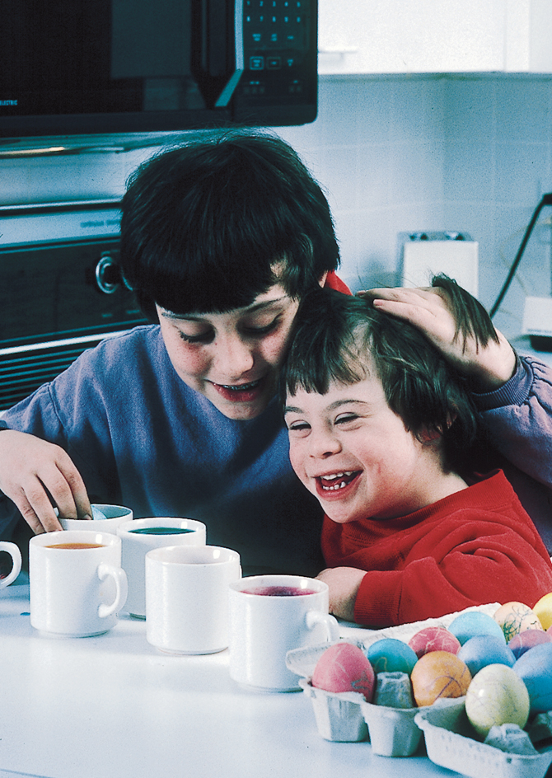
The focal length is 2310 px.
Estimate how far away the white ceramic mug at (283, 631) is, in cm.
189.0
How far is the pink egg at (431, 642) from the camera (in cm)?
185.5
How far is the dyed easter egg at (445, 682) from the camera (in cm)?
178.8
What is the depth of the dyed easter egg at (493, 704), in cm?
175.3
